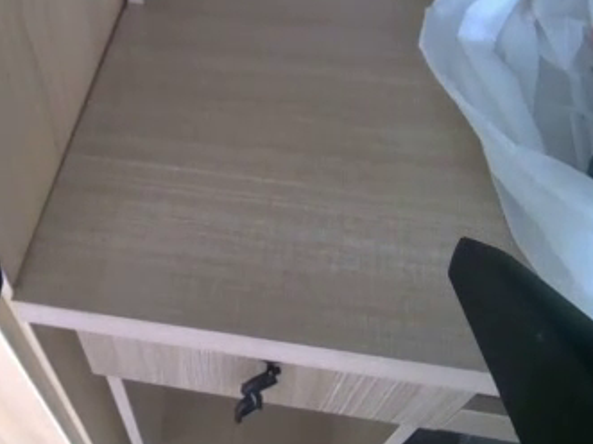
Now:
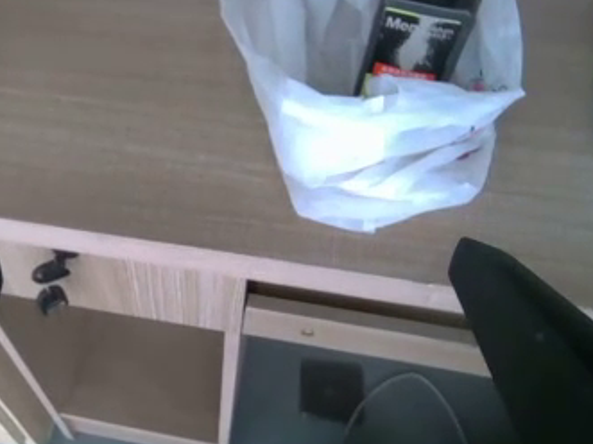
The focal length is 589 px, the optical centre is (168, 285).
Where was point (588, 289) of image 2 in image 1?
out of view
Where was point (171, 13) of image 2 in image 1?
[354, 75]
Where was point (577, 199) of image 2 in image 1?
out of view
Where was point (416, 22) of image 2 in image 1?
out of view
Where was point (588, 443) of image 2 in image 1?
on the gripper
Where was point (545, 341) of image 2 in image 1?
on the gripper
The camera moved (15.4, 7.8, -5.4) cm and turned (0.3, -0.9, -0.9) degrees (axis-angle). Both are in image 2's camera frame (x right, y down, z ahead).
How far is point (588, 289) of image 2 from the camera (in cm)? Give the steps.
Match in image 1: out of view, so can't triangulate
Depth by eye ≈ 36.3 cm
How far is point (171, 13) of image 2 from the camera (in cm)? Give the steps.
Match in image 1: (354, 75)
Lens distortion: small
With the camera's turn undone = (354, 75) rotated by (-0.3, 0.9, 0.9) degrees = (367, 80)
Shift in x = 367 - 171 = 196 px
Pixels from centre = 367 - 168 = 199 px
Depth = (focal length × move right - pixels from centre × move ahead) / shift = (589 × 15.4 - 199 × (-5.4)) / 196 = (9070.6 - (-1074.6)) / 196 = 10145.2 / 196 = 51.8 cm
